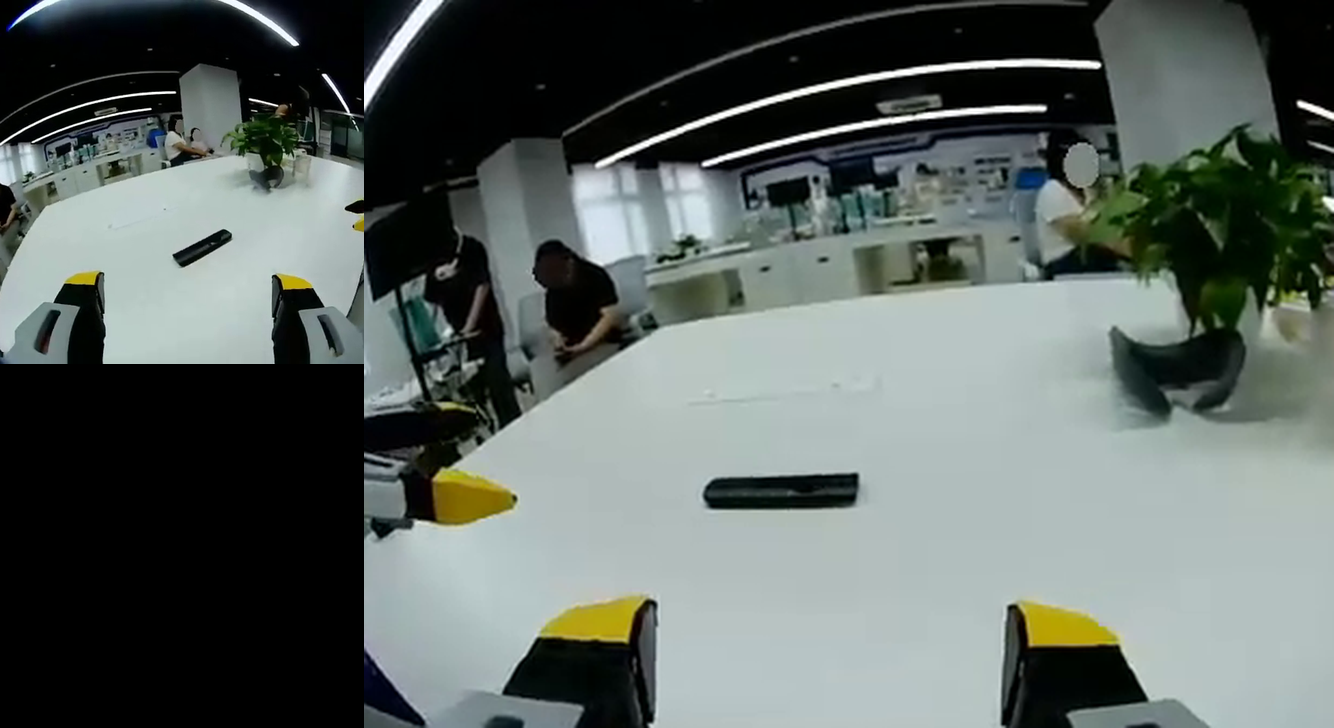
The remote at (781,491) appears at a camera distance of 398 mm.
By my estimate, point (911,160) is 4457 mm from the camera.
Point (651,522) sits 395 mm from the camera.
By my estimate, point (1080,146) is 1592 mm from the camera.
The distance between the lens and point (859,170) is 4542 mm.
